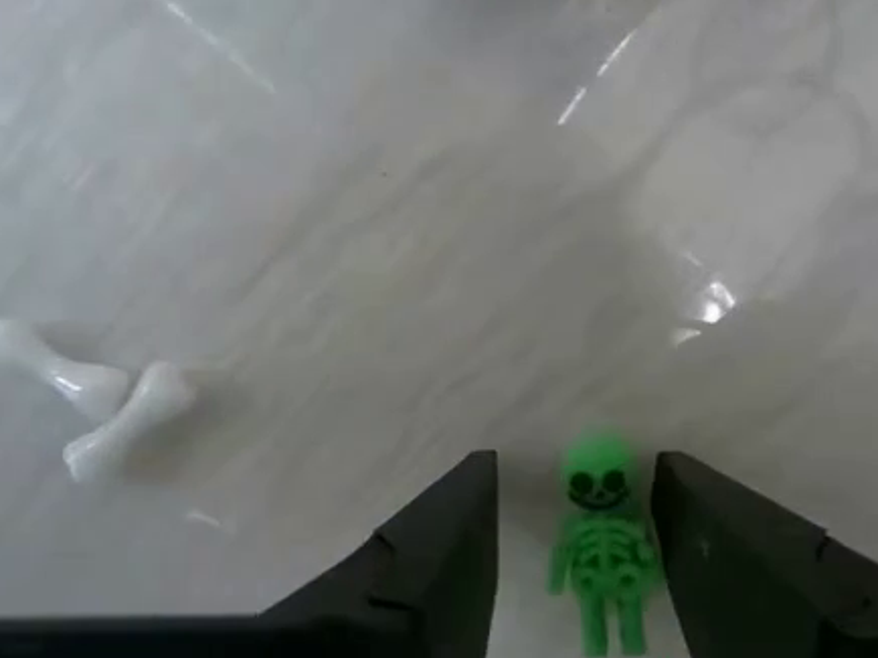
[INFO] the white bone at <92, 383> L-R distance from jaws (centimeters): 8.3 to the left
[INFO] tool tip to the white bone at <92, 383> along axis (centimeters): 0.5
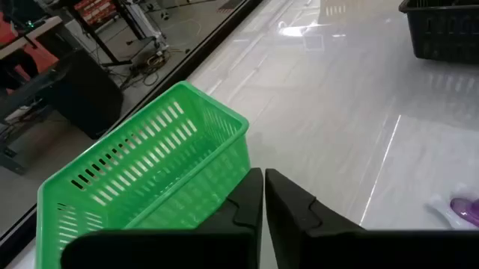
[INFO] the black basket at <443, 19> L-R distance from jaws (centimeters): 13.7 to the right
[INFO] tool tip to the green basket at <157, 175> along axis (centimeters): 11.6
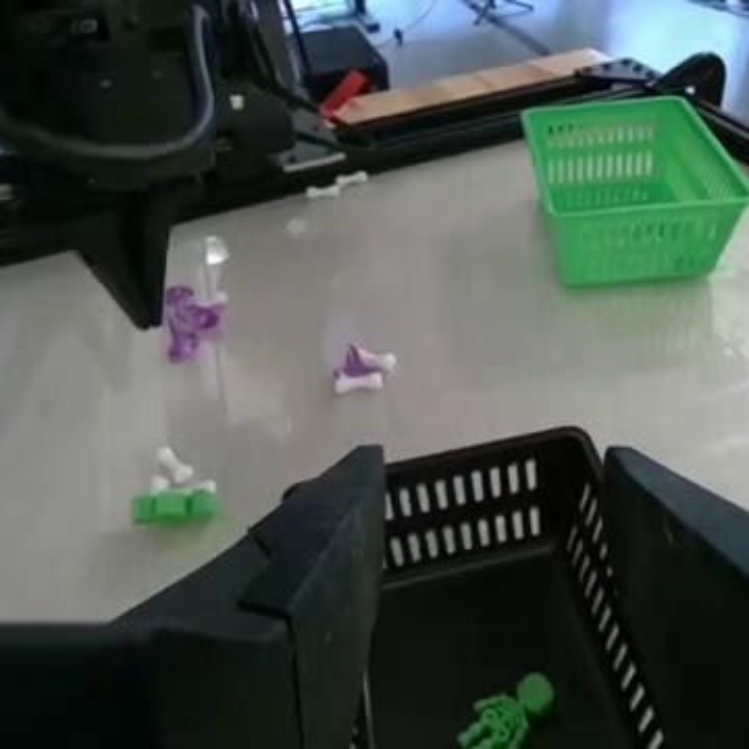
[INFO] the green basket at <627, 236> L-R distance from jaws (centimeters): 8.9 to the right
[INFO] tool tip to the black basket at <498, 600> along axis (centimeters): 11.3
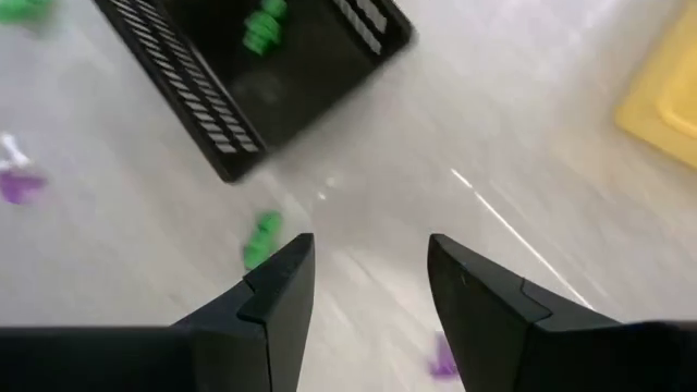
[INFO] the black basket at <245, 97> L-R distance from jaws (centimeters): 7.2 to the left
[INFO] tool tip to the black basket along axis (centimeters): 12.7
